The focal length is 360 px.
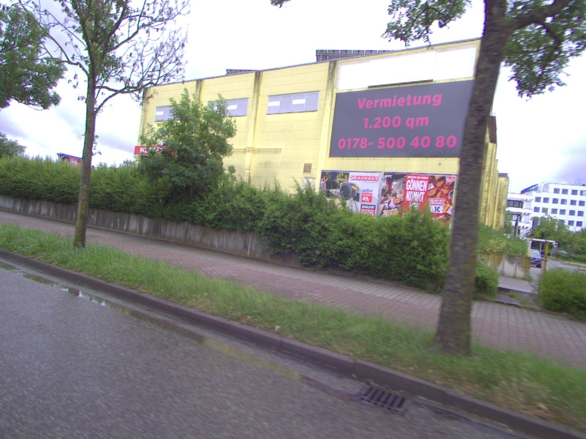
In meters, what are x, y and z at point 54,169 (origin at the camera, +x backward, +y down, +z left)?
(-20.99, -2.82, 13.90)

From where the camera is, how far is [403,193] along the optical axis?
62.1 feet

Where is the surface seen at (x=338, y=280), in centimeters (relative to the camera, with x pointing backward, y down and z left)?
(-992, 163, -124)

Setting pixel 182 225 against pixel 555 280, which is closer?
pixel 555 280

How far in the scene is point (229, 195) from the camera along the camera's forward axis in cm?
1406

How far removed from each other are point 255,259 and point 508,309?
772 cm

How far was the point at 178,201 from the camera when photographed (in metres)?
15.6

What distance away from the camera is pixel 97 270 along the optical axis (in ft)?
24.0

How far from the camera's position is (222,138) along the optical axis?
15251 millimetres

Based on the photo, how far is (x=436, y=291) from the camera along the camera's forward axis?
9.77 meters

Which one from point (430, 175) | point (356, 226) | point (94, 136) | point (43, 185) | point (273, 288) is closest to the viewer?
point (273, 288)

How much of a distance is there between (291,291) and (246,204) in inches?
244

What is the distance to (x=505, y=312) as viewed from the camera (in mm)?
8253

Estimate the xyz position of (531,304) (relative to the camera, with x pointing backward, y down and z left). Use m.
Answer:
(-9.14, 2.07, -6.02)

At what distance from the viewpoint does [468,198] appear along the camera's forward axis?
14.3 feet

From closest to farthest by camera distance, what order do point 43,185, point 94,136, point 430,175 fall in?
point 94,136 < point 430,175 < point 43,185

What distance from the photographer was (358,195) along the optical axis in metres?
20.1

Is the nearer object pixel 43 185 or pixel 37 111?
pixel 37 111

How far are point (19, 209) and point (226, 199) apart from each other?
16984 millimetres

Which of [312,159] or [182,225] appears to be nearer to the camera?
[182,225]

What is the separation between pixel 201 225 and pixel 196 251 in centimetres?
165

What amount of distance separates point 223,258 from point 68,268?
5.00m

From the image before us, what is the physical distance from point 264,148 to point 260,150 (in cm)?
38
